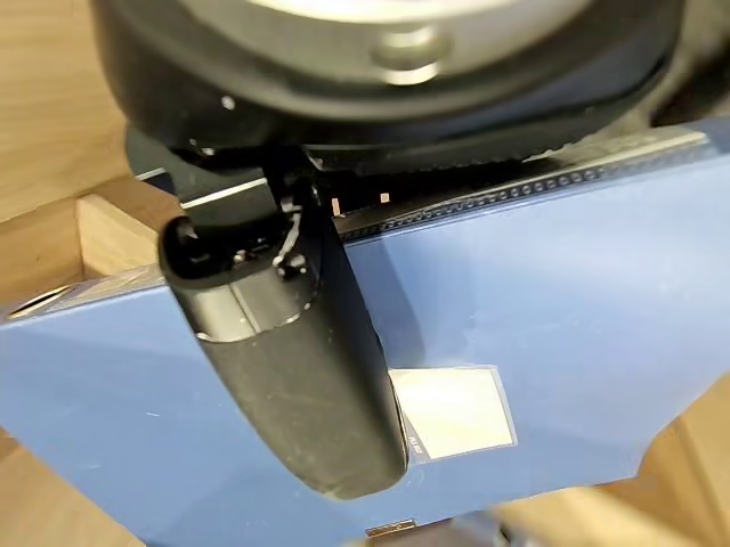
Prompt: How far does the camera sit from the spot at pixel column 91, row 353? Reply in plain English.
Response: The range from the camera to the spot at pixel column 91, row 353 is 11.7cm.

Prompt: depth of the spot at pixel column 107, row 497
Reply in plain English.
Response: In this image, the depth of the spot at pixel column 107, row 497 is roughly 15.8cm.

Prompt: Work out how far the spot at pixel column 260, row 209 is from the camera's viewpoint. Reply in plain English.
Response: The z-distance from the camera to the spot at pixel column 260, row 209 is 6.5cm.

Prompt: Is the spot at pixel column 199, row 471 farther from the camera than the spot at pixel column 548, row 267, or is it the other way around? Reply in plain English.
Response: Of the spot at pixel column 199, row 471 and the spot at pixel column 548, row 267, the one with the larger depth is the spot at pixel column 199, row 471.

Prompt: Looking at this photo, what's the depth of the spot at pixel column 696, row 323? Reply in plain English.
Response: The distance between the lens and the spot at pixel column 696, row 323 is 10.8cm.

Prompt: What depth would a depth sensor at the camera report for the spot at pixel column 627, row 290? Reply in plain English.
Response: By my estimate, the spot at pixel column 627, row 290 is 10.4cm from the camera.

